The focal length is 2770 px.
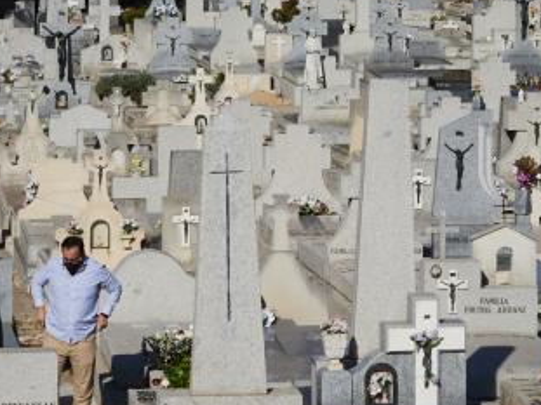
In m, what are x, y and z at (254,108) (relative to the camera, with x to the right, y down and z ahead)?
(-0.16, -0.95, 28.08)

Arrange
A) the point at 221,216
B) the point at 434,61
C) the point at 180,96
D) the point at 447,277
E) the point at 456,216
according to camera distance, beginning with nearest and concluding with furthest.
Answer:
the point at 221,216, the point at 447,277, the point at 456,216, the point at 180,96, the point at 434,61

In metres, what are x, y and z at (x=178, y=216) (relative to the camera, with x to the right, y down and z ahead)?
(-0.78, 0.12, 23.37)

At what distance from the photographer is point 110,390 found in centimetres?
1870

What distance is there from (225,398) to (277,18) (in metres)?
30.8

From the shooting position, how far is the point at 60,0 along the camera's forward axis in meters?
46.2

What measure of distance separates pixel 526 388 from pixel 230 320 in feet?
7.60

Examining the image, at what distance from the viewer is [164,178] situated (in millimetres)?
25669

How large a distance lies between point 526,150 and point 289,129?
413cm

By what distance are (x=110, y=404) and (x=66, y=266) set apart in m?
1.64

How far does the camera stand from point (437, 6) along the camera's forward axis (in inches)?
2252

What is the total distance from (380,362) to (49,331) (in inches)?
80.6

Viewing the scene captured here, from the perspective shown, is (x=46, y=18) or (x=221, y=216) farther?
(x=46, y=18)

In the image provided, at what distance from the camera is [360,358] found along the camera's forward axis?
17.2m

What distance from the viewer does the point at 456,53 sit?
1791 inches

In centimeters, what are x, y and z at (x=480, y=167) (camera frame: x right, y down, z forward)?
(186, -31, 2449)

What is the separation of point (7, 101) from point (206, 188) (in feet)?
55.7

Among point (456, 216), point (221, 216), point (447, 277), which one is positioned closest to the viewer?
point (221, 216)

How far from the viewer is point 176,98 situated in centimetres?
3275

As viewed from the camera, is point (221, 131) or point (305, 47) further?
point (305, 47)

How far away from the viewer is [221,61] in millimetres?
40065

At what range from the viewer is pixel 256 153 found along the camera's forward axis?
87.5ft
